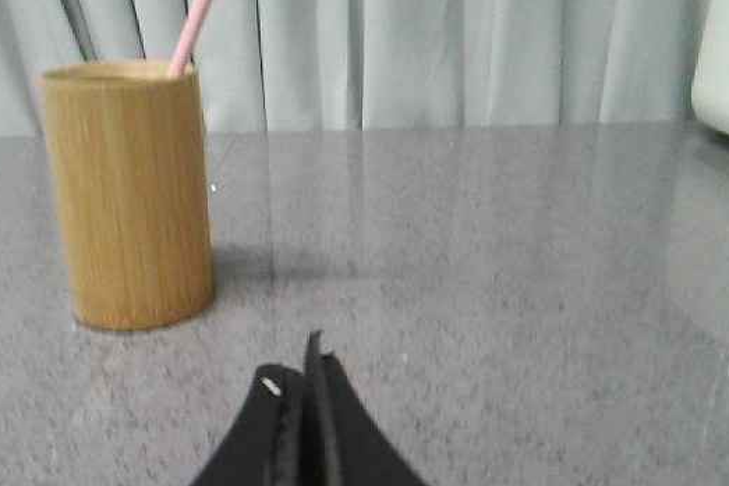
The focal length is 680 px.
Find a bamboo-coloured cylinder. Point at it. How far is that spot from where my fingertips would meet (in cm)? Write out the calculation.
Where the fingertips would meet: pixel (304, 414), depth ≈ 11.7 cm
Bamboo-coloured cylinder: pixel (126, 134), depth ≈ 33.0 cm
Forward = object depth - fingertip depth = 33.0 - 11.7 = 21.3 cm
Right of the fingertips ≈ -8.0 cm
Down from the fingertips ≈ -7.6 cm
Distance = √(forward² + right² + down²) = √(21.3² + (-8.0)² + (-7.6)²) = 24.0 cm
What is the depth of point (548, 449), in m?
0.270
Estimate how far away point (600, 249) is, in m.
0.443
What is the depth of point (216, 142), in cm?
74.4
